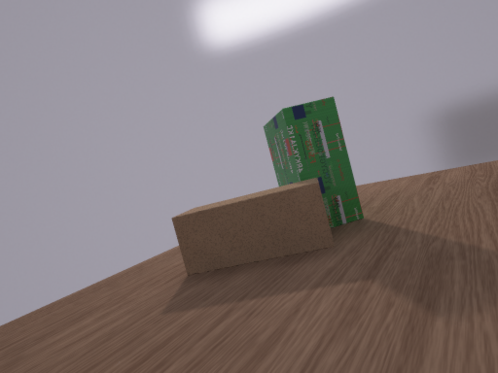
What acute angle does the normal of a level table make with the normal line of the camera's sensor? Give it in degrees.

87°.

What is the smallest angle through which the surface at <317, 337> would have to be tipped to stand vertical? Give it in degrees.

90°.

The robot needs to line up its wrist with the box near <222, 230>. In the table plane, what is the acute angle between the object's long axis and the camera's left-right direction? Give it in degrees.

12°.

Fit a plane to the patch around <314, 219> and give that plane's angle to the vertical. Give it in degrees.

0°.

